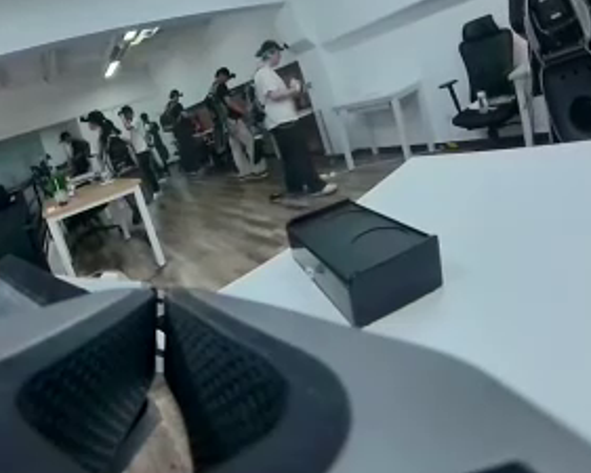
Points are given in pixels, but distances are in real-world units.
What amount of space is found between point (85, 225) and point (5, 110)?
1887 mm

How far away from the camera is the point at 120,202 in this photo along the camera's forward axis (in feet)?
9.001

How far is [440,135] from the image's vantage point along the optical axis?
9.605 feet

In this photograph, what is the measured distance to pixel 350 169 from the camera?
316.7 cm

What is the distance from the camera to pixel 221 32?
3.775 m

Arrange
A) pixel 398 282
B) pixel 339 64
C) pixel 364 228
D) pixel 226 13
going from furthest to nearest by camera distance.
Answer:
pixel 339 64 → pixel 226 13 → pixel 364 228 → pixel 398 282

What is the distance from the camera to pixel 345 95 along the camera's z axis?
3.280m

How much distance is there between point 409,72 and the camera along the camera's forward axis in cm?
277.5

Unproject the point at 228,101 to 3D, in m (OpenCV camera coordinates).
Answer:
(-0.677, -1.472, 3.325)

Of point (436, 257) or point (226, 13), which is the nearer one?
point (436, 257)

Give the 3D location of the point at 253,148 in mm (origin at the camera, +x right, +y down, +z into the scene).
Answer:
(-471, -1053, 3849)

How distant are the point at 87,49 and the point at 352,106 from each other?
10.578 ft

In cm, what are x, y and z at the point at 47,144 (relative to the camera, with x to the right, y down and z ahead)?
(-301.3, -100.5, 302.9)

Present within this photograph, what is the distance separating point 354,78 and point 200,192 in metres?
2.176

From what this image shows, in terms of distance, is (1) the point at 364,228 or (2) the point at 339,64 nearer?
(1) the point at 364,228

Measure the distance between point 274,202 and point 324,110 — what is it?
1198 millimetres

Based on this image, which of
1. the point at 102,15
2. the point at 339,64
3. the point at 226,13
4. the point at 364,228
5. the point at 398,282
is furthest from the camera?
the point at 339,64

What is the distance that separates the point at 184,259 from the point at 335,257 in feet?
6.574

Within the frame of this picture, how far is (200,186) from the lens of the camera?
4107 millimetres

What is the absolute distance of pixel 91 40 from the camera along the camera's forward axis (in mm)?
1765

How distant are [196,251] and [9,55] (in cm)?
207.2

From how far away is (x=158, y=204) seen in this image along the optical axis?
3685mm

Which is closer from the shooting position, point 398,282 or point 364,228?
point 398,282
